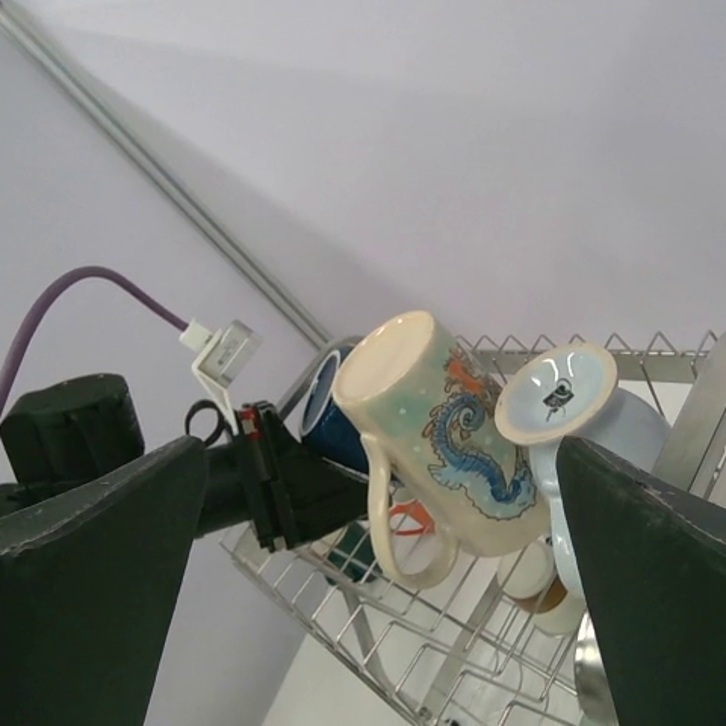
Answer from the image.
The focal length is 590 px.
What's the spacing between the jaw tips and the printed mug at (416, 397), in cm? around 15.9 cm
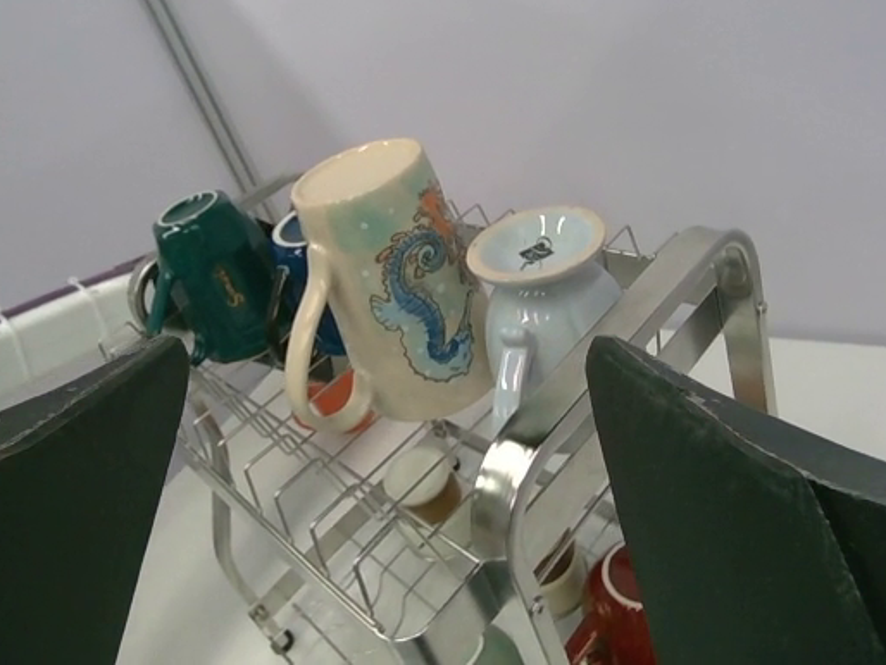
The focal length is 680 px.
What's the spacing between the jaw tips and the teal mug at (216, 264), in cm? around 34.0 cm
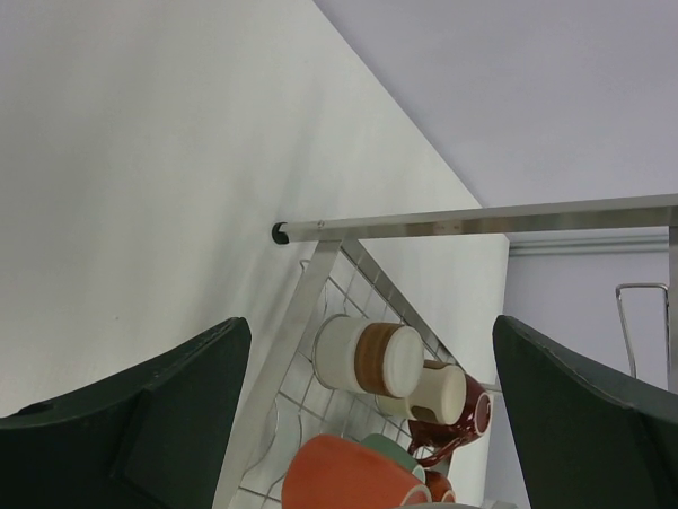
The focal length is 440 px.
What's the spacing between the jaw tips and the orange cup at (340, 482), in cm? around 23.8 cm
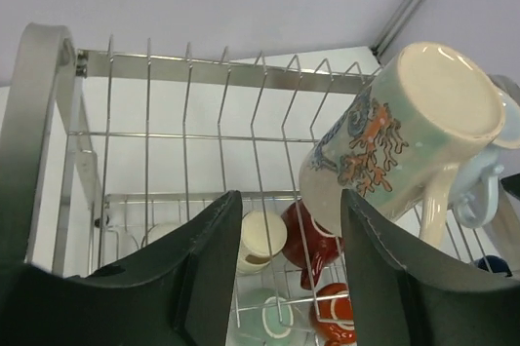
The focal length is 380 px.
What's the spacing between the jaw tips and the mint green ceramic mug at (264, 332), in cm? around 38.3 cm
